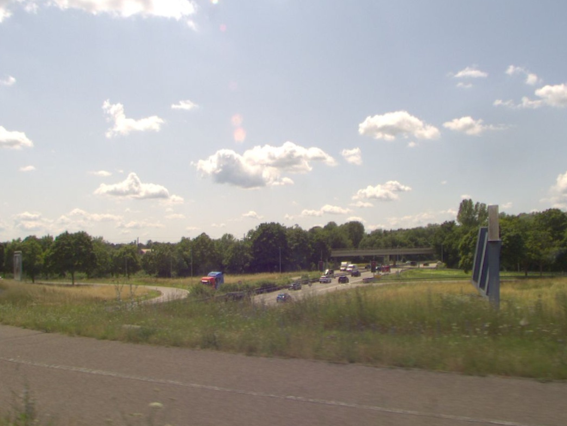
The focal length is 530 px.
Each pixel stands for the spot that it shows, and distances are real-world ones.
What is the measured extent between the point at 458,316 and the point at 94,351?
5743 mm

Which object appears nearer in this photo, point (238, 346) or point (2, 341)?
point (238, 346)

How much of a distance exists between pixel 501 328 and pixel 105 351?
601 cm

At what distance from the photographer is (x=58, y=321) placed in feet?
31.4

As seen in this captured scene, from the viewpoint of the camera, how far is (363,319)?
9.22 m

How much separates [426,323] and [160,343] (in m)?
4.25

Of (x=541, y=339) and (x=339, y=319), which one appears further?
(x=339, y=319)

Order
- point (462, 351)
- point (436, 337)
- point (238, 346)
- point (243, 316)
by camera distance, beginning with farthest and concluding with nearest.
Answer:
point (243, 316) > point (436, 337) > point (238, 346) > point (462, 351)

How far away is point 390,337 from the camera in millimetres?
8329

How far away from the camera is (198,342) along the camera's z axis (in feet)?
25.1

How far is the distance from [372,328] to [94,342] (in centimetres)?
439

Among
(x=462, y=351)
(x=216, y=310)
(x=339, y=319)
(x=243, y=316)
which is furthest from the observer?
(x=216, y=310)

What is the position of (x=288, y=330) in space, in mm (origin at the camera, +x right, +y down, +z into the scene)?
(77, 1760, 8223)

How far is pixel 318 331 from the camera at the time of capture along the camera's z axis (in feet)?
27.9

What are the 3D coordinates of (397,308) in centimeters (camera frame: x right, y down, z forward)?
(194, 157, 912)

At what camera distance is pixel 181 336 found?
8.00 meters

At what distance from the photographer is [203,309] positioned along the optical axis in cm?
1133

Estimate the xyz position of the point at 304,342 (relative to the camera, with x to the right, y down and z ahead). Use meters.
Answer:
(0.29, 1.71, 7.24)

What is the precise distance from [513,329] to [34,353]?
7.11 meters

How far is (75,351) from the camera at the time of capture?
7.41 m

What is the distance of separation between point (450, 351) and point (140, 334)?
14.9 ft

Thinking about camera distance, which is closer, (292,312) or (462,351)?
(462,351)

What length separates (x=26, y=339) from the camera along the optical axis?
27.5ft
